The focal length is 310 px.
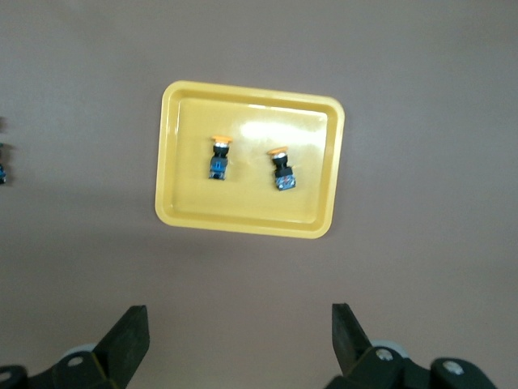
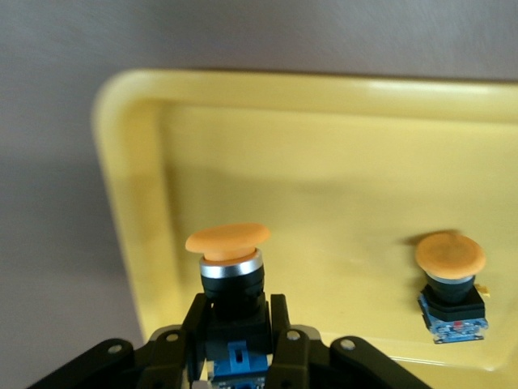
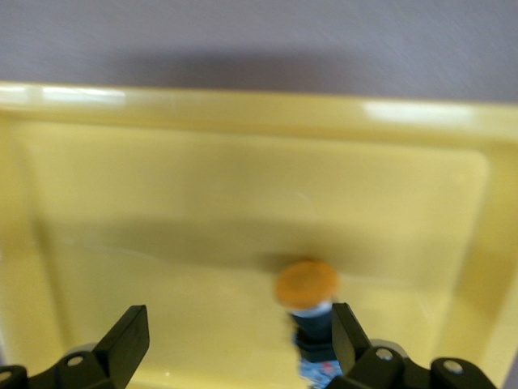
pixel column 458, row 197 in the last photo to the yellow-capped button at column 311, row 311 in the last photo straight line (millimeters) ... 102
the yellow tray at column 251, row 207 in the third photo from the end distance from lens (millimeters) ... 614
